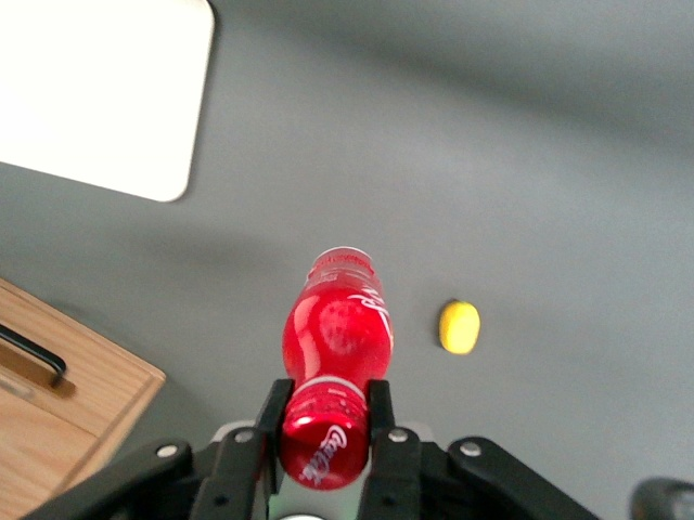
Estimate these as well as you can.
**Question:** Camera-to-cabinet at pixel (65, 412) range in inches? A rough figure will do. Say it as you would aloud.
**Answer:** nineteen inches

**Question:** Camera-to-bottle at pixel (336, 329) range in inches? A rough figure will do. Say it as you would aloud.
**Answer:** six inches

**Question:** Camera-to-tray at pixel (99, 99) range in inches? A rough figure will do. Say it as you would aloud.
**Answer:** twenty-one inches

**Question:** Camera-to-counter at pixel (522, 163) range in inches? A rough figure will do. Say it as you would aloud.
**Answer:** twenty-three inches

